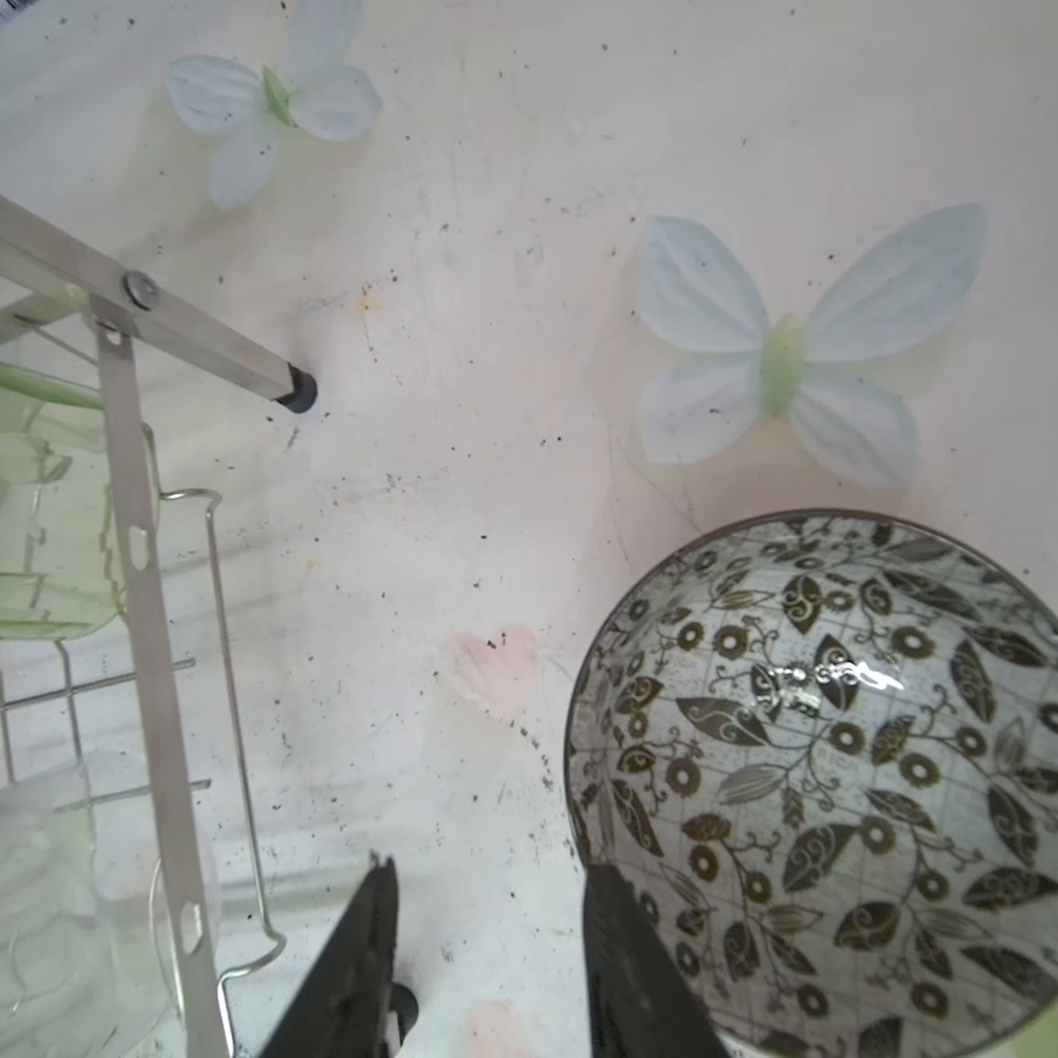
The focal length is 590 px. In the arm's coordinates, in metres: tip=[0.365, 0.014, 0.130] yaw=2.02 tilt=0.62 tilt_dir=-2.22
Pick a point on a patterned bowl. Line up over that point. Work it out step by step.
Patterned bowl: at (853, 778)
Going straight down, the gripper lands at: (562, 780)
Error right in the picture: about 0.076 m
Error up in the picture: about -0.002 m
Picture right, in the arm's axes = (cos(yaw), sin(yaw)) = (cos(2.02), sin(2.02)) = (-0.434, 0.901)
Picture up, in the arm's axes = (-sin(yaw), cos(yaw)) = (-0.901, -0.434)
Move = error right * picture right + error up * picture up = 0.076 * (-0.434, 0.901) + (-0.002) * (-0.901, -0.434) = (-0.031, 0.069) m
New position = tip + move = (0.365, 0.014) + (-0.031, 0.069) = (0.334, 0.083) m
Length of the move = sqrt((-0.031)^2 + 0.069^2) = 0.076 m
Lined up before moving (within 0.02 m)? 0.076 >= 0.02, so no
